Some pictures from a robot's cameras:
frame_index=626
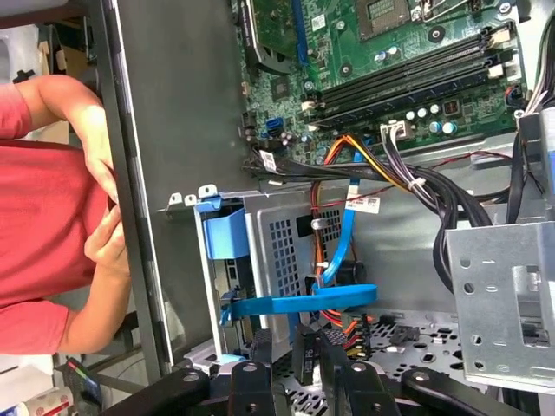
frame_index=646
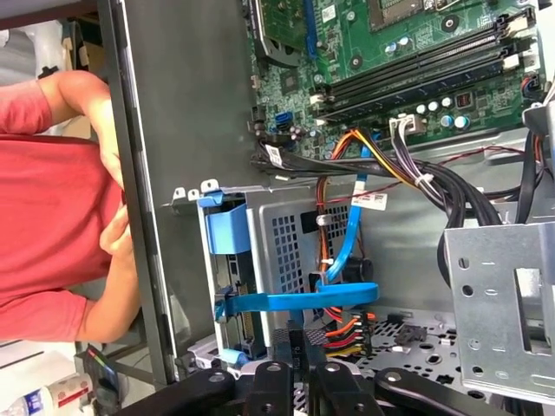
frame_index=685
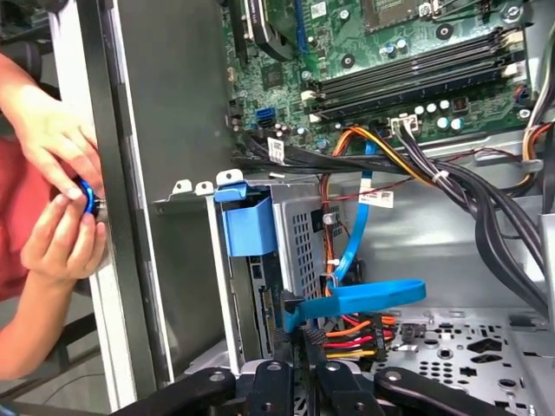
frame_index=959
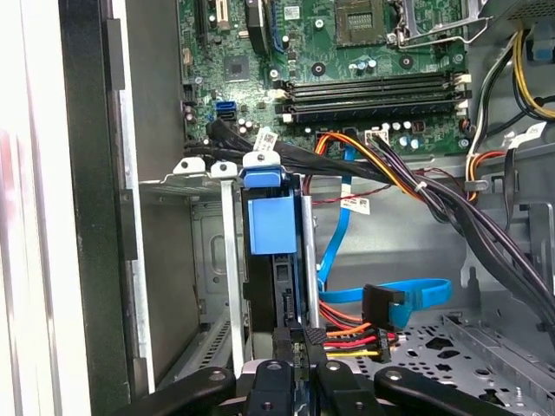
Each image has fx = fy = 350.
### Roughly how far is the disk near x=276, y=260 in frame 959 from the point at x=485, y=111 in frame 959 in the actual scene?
24.1 cm

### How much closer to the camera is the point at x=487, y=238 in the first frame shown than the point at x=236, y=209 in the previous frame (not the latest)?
6.5 cm

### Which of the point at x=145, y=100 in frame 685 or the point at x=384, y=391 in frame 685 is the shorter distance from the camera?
the point at x=384, y=391 in frame 685

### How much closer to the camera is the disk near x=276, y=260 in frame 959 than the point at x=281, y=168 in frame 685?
9.9 cm

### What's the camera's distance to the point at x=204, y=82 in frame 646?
31.7 cm

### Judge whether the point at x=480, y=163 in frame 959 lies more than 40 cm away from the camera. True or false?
false

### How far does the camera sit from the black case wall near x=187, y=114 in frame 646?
29.5 cm

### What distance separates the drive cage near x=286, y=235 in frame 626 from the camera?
24.6 cm

